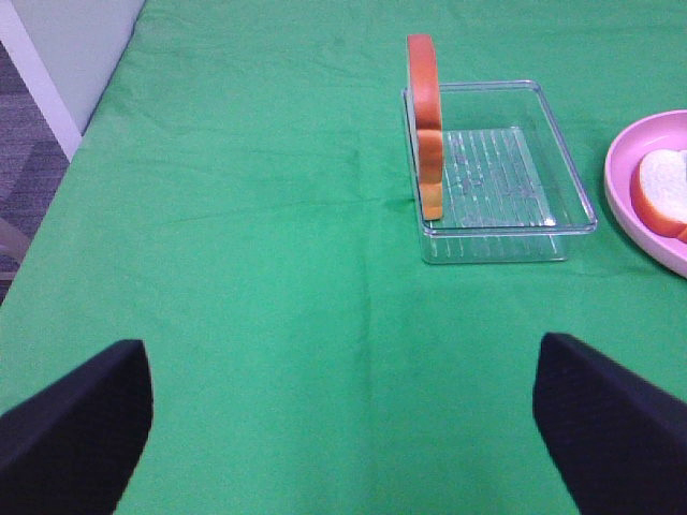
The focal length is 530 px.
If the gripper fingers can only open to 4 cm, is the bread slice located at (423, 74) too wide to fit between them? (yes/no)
No
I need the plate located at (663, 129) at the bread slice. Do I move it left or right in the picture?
Left
